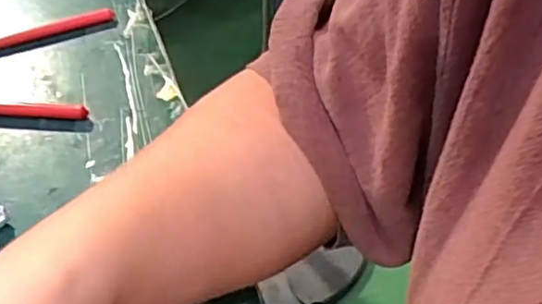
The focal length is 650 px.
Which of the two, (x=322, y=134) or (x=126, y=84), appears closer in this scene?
(x=322, y=134)

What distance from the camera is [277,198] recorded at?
0.924 feet

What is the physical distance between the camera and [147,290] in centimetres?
24.3

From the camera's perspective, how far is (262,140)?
290 mm

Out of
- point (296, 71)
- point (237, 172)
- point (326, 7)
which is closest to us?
point (237, 172)

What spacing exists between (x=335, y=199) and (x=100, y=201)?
0.111 m

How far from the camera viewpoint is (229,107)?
0.307 metres

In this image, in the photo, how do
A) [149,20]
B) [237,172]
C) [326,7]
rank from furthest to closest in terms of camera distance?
[149,20], [326,7], [237,172]

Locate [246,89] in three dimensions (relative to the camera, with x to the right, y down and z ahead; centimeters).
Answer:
(-1.2, -3.1, 32.2)

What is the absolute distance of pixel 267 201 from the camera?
0.912ft

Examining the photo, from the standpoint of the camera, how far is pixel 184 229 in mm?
251

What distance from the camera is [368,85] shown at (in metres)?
0.283

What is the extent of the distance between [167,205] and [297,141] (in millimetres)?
75

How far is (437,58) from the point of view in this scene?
0.783 ft

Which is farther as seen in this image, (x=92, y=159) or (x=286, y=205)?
(x=92, y=159)

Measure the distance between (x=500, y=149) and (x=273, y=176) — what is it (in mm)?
102

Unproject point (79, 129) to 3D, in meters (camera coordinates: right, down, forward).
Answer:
(-0.116, -0.013, 0.384)

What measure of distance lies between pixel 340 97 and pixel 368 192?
4.4 cm

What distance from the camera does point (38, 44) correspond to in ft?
1.456

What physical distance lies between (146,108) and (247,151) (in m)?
0.136

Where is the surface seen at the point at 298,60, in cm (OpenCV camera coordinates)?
(1.3, -4.3, 30.6)

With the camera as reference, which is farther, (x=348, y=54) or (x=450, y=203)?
(x=348, y=54)
